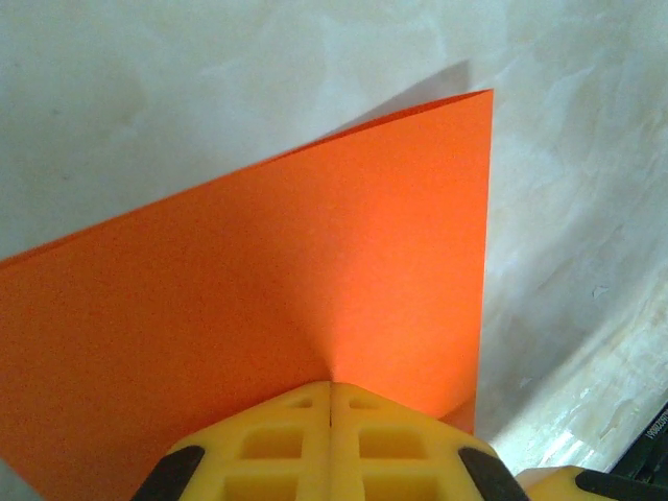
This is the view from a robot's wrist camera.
> Depth of the table seen at (158, 94) from the viewer?
[1] 5.3 centimeters
[2] 3.0 centimeters
[3] 9.4 centimeters
[1] 5.3 centimeters
> Give an estimate of the distance between point (390, 319) and the table seen at (158, 94).
[1] 3.2 centimeters
[2] 6.7 centimeters
[3] 9.6 centimeters
[4] 4.6 centimeters
[2] 6.7 centimeters
> How far from the camera would you say point (550, 173) is?
[1] 21.8 centimeters
[2] 76.2 centimeters
[3] 11.7 centimeters
[4] 40.8 centimeters
[3] 11.7 centimeters
